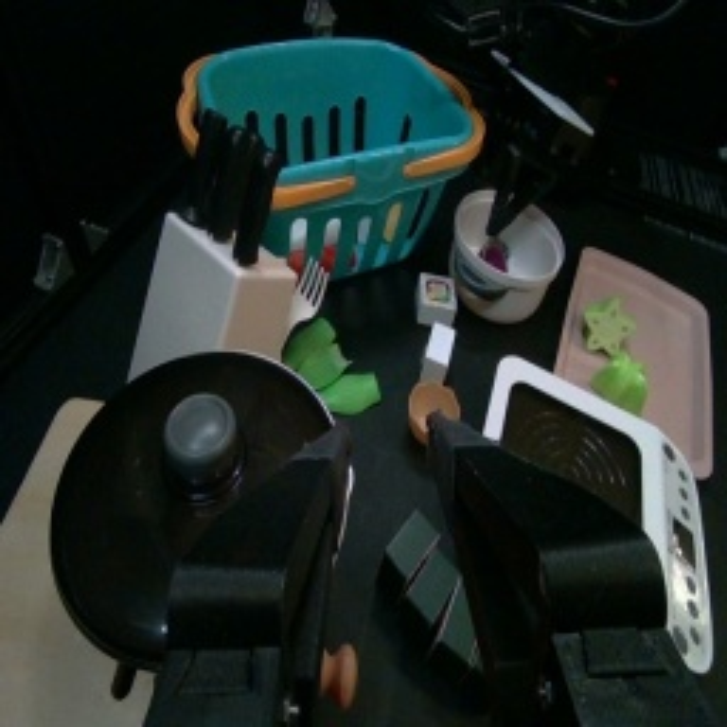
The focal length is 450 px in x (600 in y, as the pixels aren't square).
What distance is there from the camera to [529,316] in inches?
22.27

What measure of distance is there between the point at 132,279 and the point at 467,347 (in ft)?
1.297

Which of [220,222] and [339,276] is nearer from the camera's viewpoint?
[220,222]

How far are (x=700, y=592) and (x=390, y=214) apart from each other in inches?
15.76

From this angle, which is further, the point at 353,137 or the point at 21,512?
the point at 353,137

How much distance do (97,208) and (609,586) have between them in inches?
23.45

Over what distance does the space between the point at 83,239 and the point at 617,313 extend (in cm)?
64.3

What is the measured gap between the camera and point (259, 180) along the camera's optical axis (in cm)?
32.2

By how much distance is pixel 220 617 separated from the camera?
7.0 centimetres

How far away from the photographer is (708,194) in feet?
2.516

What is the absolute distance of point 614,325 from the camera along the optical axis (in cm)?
55.4

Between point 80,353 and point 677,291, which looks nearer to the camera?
point 80,353

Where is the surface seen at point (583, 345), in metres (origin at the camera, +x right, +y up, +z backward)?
(0.275, 0.021, -0.558)

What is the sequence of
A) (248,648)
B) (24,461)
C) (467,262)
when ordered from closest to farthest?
(248,648), (24,461), (467,262)

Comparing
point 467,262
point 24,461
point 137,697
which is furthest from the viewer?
point 467,262

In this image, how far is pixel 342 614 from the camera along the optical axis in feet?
1.155

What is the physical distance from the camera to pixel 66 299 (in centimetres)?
47.7

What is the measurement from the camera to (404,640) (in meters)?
0.348

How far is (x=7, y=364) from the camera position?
1.393 ft

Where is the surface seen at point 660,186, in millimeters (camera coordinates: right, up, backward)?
(510, 235, -762)

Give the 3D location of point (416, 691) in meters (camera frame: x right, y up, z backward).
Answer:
(0.038, -0.182, -0.330)

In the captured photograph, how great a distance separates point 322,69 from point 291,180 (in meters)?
0.219

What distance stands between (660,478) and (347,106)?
492mm
